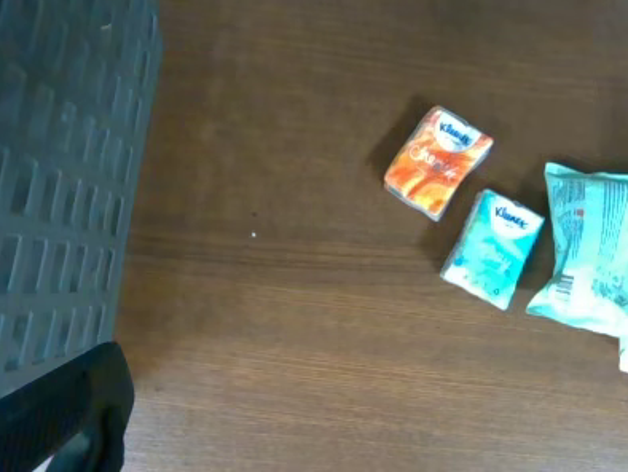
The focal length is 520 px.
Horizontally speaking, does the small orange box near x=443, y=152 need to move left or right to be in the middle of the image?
left

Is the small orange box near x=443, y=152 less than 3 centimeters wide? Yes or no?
no

